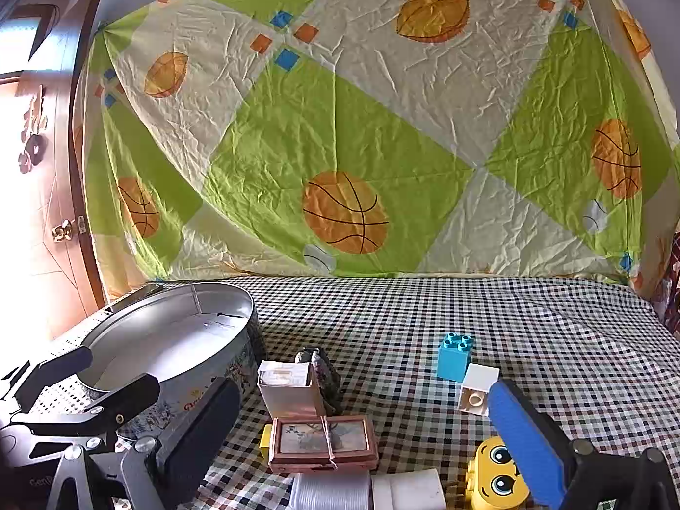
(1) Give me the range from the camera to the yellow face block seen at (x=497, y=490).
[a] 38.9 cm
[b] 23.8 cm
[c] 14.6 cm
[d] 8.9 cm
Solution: c
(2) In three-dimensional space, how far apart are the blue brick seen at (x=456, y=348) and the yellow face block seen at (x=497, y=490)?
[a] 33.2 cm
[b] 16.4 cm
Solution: b
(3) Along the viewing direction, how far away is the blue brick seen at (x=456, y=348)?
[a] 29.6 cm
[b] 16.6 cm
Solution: a
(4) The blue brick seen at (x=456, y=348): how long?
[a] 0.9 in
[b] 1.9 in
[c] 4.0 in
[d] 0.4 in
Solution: b
